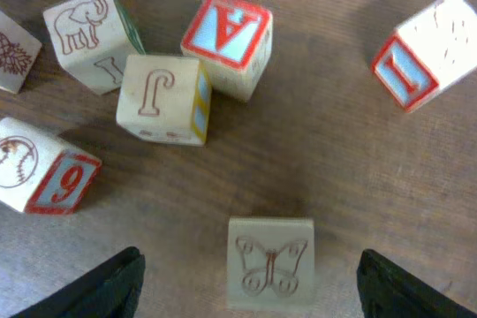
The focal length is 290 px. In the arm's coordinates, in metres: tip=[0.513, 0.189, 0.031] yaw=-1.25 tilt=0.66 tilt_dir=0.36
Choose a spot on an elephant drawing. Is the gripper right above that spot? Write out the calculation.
Elephant drawing: at (78, 21)
Going straight down, the gripper lands at: (249, 261)
Error right in the image: about -0.075 m
Error up in the image: about 0.099 m
Image right, in the arm's axes = (cos(yaw), sin(yaw)) = (cos(-1.25), sin(-1.25)) = (0.315, -0.949)
Image up, in the arm's axes = (-sin(yaw), cos(yaw)) = (0.949, 0.315)
Move = error right * image right + error up * image up = -0.075 * (0.315, -0.949) + 0.099 * (0.949, 0.315) = (0.070, 0.102) m
New position = tip + move = (0.513, 0.189) + (0.070, 0.102) = (0.583, 0.291) m
Length of the move = sqrt(0.070^2 + 0.102^2) = 0.124 m
Lined up (within 0.02 m)? 0.124 >= 0.02, so no
